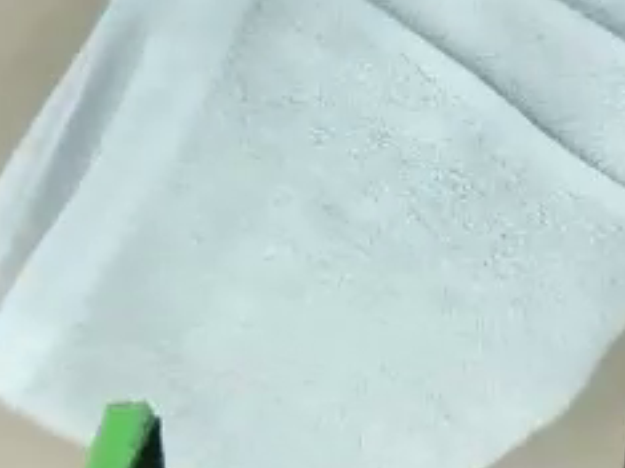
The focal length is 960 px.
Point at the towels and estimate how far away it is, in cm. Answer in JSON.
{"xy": [349, 219], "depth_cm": 26.3}
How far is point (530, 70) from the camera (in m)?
0.255
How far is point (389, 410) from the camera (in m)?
0.278
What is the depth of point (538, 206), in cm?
25.1
